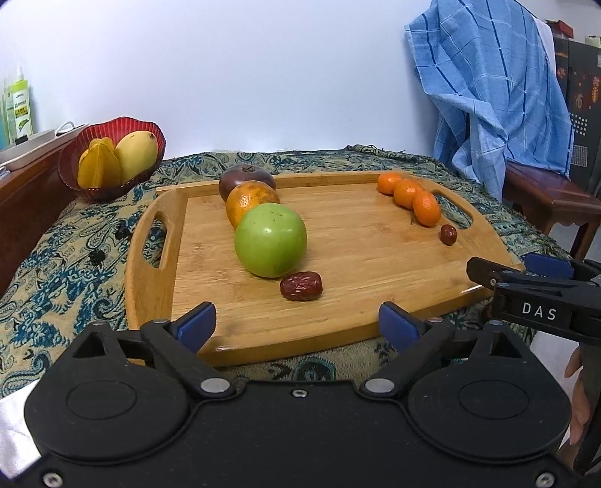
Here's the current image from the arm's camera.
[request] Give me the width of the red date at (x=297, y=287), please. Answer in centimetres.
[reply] Around 2.2cm across.
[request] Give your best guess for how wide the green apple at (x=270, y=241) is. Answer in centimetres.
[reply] 5.5cm, roughly.
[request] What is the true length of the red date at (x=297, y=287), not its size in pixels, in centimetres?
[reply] It's about 3.2cm long.
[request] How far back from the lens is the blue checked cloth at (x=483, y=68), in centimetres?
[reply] 51.3cm.
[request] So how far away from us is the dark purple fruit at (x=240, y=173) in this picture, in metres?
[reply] Roughly 0.306m from the viewpoint.
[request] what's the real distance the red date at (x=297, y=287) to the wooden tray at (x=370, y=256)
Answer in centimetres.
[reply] Roughly 9.2cm.
